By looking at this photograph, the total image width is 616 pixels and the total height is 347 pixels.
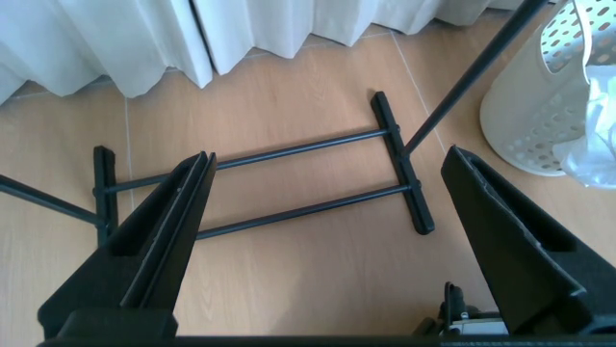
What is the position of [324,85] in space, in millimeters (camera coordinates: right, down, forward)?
(56, -252, 918)

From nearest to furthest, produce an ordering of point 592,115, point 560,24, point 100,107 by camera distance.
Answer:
point 592,115 < point 560,24 < point 100,107

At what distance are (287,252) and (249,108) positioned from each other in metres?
0.403

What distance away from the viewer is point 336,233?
2.523ft

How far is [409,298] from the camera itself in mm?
726

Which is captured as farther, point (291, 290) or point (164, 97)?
point (164, 97)

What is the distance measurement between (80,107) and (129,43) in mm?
264

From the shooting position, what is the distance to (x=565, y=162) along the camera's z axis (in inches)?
23.74

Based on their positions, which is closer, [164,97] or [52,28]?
[52,28]

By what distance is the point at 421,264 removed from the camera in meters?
0.753

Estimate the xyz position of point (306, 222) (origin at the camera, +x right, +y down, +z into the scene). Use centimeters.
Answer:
(0.3, 12.2, 77.5)

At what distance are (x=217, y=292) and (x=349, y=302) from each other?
302mm

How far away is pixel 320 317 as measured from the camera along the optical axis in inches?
27.66

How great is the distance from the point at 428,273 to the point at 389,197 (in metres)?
0.203

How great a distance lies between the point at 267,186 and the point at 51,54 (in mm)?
580

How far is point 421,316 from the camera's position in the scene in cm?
71.3

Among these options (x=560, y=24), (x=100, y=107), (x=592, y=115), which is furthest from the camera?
(x=100, y=107)

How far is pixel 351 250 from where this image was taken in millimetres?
757

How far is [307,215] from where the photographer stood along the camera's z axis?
0.781 metres

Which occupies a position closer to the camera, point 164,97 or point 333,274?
point 333,274

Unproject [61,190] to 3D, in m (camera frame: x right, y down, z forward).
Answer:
(-0.603, 0.045, 0.772)

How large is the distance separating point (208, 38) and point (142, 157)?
344 mm

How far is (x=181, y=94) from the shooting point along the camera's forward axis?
34.66 inches
